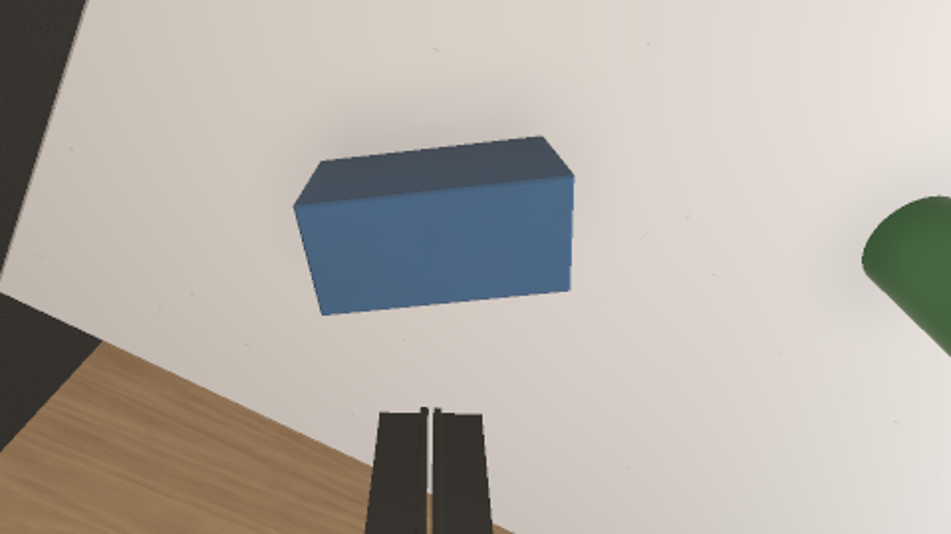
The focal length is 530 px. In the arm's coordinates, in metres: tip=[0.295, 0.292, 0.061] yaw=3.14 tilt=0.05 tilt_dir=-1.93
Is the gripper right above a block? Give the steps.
Block: at (437, 225)
Where the gripper would land: (428, 235)
Gap right in the picture ≈ 0.004 m
Gap up in the picture ≈ 0.004 m
Picture right, in the arm's axes = (cos(yaw), sin(yaw)) = (cos(3.14), sin(3.14)) = (-1.000, 0.002)
Picture up, in the arm's axes = (-sin(yaw), cos(yaw)) = (-0.002, -1.000)
Move = gap right * picture right + gap up * picture up = 0.004 * (-1.000, 0.002) + 0.004 * (-0.002, -1.000) = (-0.004, -0.004) m
Goal = tip + move = (0.295, 0.292) + (-0.004, -0.004) = (0.291, 0.288) m
Length of the move = sqrt((-0.004)^2 + (-0.004)^2) = 0.006 m
Lined up (within 0.02 m)? 0.006 < 0.02, so yes
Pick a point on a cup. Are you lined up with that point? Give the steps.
Cup: at (940, 274)
Where the gripper would land: (428, 235)
Gap right in the picture ≈ 0.230 m
Gap up in the picture ≈ -0.023 m
Picture right, in the arm's axes = (cos(yaw), sin(yaw)) = (cos(3.14), sin(3.14)) = (-1.000, 0.002)
Picture up, in the arm's axes = (-sin(yaw), cos(yaw)) = (-0.002, -1.000)
Move = gap right * picture right + gap up * picture up = 0.230 * (-1.000, 0.002) + (-0.023) * (-0.002, -1.000) = (-0.230, 0.023) m
Goal = tip + move = (0.295, 0.292) + (-0.230, 0.023) = (0.065, 0.315) m
Length of the move = sqrt((-0.230)^2 + 0.023^2) = 0.231 m
Lined up (within 0.02 m)? 0.231 >= 0.02, so no
